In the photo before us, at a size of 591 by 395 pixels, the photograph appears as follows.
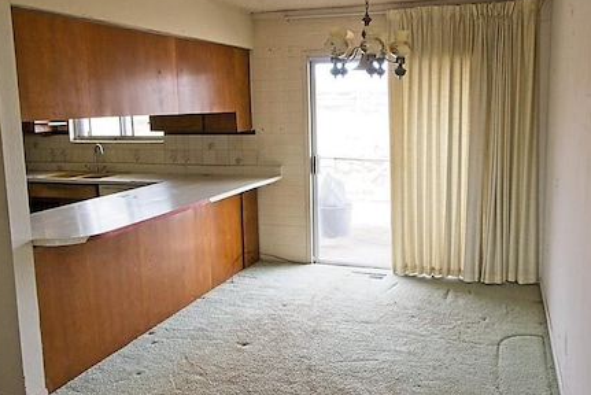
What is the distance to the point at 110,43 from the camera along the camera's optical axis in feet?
11.0

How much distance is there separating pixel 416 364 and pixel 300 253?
213 centimetres

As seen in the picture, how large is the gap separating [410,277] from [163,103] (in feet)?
7.98

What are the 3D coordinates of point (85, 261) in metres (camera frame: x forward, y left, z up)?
(3.27, 1.21, -0.36)

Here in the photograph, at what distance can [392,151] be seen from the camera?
4.44 m

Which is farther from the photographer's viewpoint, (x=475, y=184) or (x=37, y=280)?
(x=475, y=184)

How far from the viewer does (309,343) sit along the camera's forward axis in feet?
11.4

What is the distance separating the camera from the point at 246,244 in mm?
5079

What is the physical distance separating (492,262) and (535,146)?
985 mm

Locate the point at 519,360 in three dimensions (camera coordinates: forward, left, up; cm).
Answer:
(312, -130, -94)

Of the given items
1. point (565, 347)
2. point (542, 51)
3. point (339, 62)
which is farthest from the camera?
point (542, 51)

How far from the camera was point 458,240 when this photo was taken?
4.40 m

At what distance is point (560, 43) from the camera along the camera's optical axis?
125 inches

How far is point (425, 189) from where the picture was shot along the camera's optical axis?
4.40m

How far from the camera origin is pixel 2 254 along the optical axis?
280cm

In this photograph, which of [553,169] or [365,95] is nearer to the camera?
[553,169]

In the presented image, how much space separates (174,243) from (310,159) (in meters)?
1.49

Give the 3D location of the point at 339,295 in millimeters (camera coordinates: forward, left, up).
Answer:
(4261, -347, -757)

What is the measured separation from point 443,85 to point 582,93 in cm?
203

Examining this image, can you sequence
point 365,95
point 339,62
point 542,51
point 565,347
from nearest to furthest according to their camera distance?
point 565,347 < point 339,62 < point 542,51 < point 365,95

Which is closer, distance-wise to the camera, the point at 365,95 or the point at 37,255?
the point at 37,255

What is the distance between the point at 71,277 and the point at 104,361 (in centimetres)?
56

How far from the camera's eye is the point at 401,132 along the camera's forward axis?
4391mm
